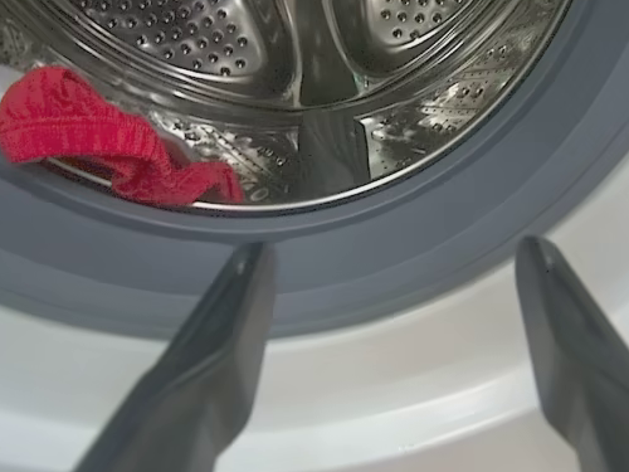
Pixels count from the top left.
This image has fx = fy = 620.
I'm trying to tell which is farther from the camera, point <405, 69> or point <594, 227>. point <405, 69>
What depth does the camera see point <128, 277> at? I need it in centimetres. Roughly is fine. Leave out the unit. 27
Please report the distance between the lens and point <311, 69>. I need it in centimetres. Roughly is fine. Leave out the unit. 58
